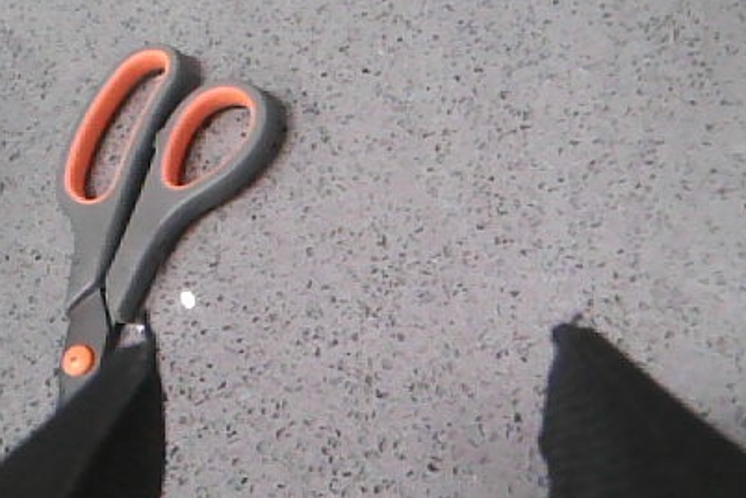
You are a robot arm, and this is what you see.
Measured only along the gripper's pointing direction, how far away from the fingertips is the scissors seen at 130,196 in centimeters? Tell me briefly.
Estimated 19.3 cm.

Tell me which way, left or right, the TCP should go for the scissors seen at 130,196. Tell me briefly.
Left, as far as I can tell.

